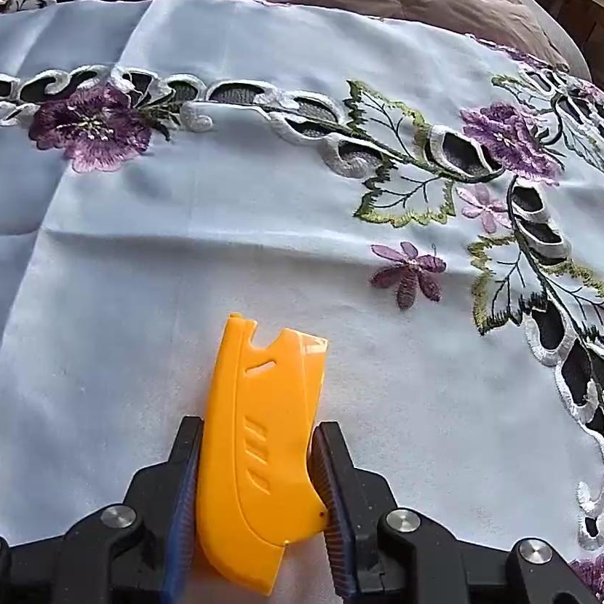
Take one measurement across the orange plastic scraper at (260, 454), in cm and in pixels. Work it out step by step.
Real span ≈ 2.5 cm
Endpoints: (201, 454), (307, 454)
Span in pixels = 307 - 201 = 106 px
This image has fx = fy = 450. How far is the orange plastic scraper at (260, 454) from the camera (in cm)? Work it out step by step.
Distance from the camera = focal length · real span / span in pixels = 450 · 2.5 / 106 = 10.6 cm
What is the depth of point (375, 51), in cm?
22.3
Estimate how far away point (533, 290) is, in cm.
15.8
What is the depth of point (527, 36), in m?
0.308
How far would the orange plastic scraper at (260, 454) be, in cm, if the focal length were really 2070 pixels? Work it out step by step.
Distance from the camera = focal length · real span / span in pixels = 2070 · 2.5 / 106 = 48.8 cm
